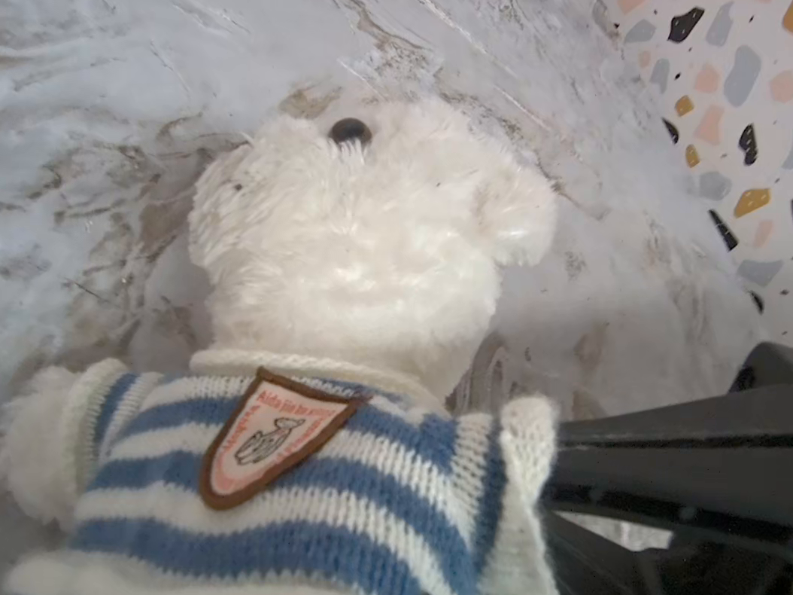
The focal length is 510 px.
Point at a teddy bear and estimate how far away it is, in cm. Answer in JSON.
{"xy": [356, 239], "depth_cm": 16.0}
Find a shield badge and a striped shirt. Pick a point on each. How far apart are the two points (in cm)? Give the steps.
Shield badge: pixel (271, 438), depth: about 11.1 cm
Striped shirt: pixel (294, 521), depth: about 9.0 cm
Gap across the image: about 1.3 cm
Depth gap = 11.1 - 9.0 = 2.1 cm
Straight-line distance = sqrt(gap across the image^2 + depth gap^2) = sqrt(1.3^2 + 2.1^2) = 2.5 cm
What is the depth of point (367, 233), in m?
0.161
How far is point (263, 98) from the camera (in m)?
0.305
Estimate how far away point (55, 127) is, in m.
0.236
